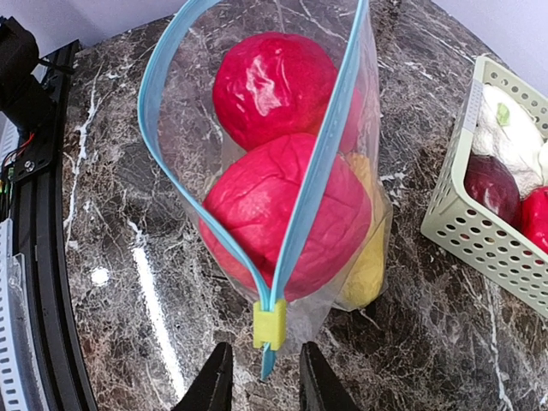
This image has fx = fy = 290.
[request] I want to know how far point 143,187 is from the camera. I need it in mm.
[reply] ~266 millimeters.
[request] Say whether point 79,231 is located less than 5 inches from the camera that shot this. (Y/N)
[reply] N.
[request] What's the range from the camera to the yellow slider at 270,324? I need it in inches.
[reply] ~3.2 inches.
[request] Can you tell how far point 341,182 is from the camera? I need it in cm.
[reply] ~9.9 centimeters.
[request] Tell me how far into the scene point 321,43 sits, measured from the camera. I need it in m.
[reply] ~0.356 meters.
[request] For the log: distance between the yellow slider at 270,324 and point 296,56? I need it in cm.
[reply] ~11.9 centimeters.
